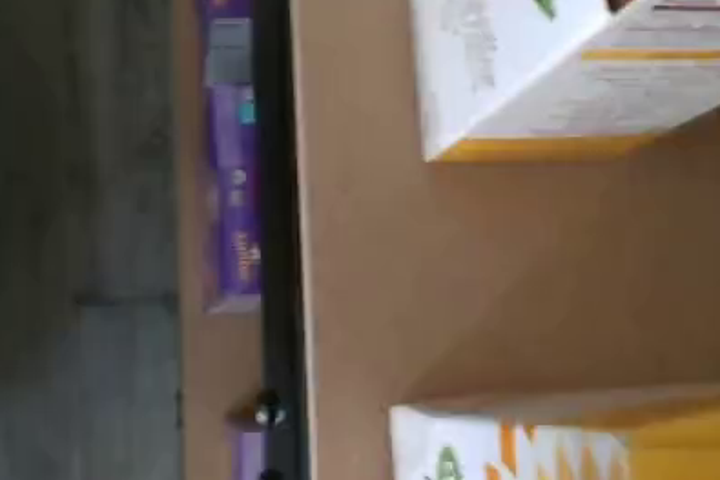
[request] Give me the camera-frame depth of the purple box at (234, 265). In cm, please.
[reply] about 70.6 centimeters
